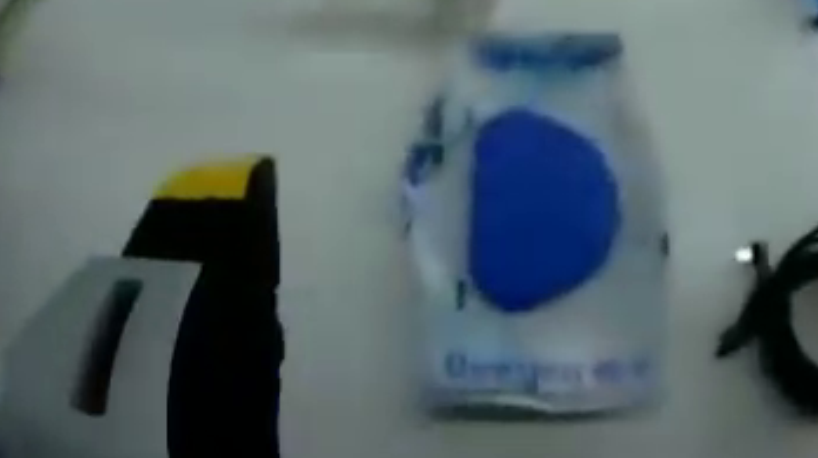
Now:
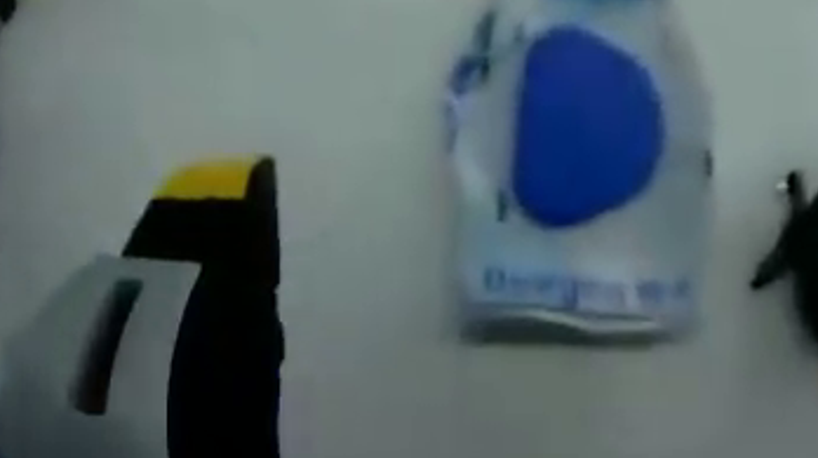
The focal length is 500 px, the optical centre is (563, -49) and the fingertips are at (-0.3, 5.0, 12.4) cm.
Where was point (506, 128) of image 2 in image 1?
[461, 214]
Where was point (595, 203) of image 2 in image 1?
[552, 285]
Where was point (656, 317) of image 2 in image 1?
[615, 396]
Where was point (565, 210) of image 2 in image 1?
[522, 293]
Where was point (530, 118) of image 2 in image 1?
[483, 204]
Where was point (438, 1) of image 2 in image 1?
[389, 80]
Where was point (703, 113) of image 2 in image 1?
[658, 191]
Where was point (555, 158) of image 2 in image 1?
[510, 243]
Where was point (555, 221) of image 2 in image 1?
[513, 306]
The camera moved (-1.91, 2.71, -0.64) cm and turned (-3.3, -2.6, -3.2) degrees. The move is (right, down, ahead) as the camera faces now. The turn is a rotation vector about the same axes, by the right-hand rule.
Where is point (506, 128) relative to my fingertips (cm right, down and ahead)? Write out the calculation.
In image 1: (461, 214)
Lens distortion: too large to triangulate
Estimated depth: about 22.6 cm
Right of the camera: about -2.7 cm
Down from the camera: about 8.4 cm
From the fingertips = (right, down, depth) - fingertips = (-2.7, 8.4, 22.6) - (-0.3, 5.0, 12.4) = (-2.4, 3.4, 10.2) cm
If I closed now, would that point be between the fingertips? no
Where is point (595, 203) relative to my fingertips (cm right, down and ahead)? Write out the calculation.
In image 1: (552, 285)
Lens distortion: too large to triangulate
Estimated depth: about 20.1 cm
Right of the camera: about 1.4 cm
Down from the camera: about 11.1 cm
From the fingertips = (right, down, depth) - fingertips = (1.4, 11.1, 20.1) - (-0.3, 5.0, 12.4) = (1.7, 6.1, 7.7) cm
If I closed now, would that point be between the fingertips? no
